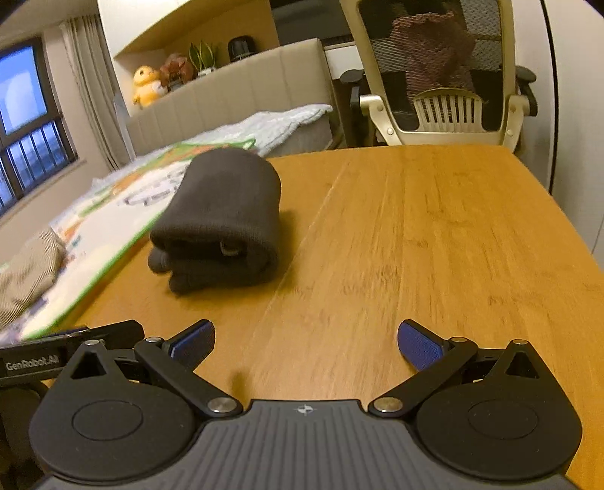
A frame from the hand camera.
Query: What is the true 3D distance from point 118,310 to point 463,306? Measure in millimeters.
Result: roughly 305 millimeters
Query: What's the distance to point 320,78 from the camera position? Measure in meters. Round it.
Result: 1.15 meters.
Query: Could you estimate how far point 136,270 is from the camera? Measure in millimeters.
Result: Estimated at 296 millimeters.
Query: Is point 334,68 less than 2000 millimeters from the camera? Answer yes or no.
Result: Yes.
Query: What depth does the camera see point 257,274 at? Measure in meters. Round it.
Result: It's roughly 0.22 meters from the lens.
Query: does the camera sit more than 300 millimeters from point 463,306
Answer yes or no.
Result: No.
